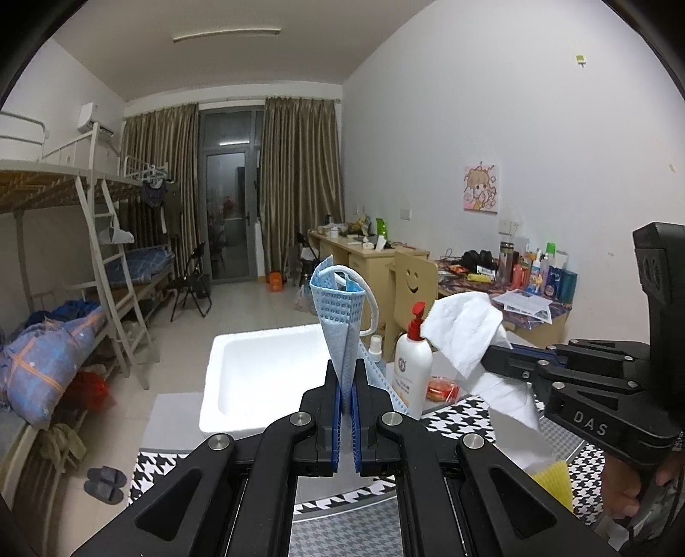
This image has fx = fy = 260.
The point at (173, 341) sits 6.6ft from the camera.
The real-world distance between the point at (561, 262) and the point at (282, 135) is approximately 11.8ft.
From where the picture was taken, the point at (286, 191) is about 11.2ft away.
Between the point at (328, 478) and the point at (247, 281), the one that lies farther from the camera is the point at (247, 281).
The distance between the lens and the point at (307, 297) is 8.6ft.
